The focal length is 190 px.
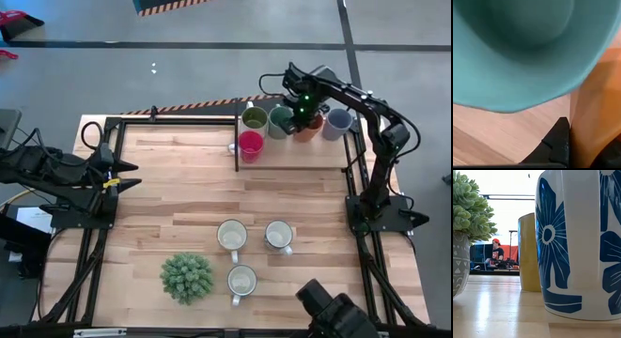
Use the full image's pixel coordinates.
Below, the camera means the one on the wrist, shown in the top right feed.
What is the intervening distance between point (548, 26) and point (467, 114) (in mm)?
164

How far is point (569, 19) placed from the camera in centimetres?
13.8

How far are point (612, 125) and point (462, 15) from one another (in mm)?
102

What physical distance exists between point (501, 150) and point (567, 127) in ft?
0.456

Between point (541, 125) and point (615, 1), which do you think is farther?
point (541, 125)

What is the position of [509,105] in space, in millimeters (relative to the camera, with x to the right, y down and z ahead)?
(-10, 8, 76)

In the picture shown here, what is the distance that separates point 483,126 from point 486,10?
0.369ft

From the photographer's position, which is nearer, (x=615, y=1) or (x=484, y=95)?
(x=615, y=1)

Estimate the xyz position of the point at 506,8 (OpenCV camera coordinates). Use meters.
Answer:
(-0.022, -0.056, 0.147)

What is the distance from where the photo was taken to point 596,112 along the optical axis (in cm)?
7.5

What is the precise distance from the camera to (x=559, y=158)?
60 mm

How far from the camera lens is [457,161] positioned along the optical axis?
0.918 feet

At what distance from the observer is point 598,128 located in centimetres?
6.8

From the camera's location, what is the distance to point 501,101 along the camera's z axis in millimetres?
78

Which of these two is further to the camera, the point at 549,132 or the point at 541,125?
the point at 541,125

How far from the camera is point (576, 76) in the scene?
6.7cm

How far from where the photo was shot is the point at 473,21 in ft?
0.408
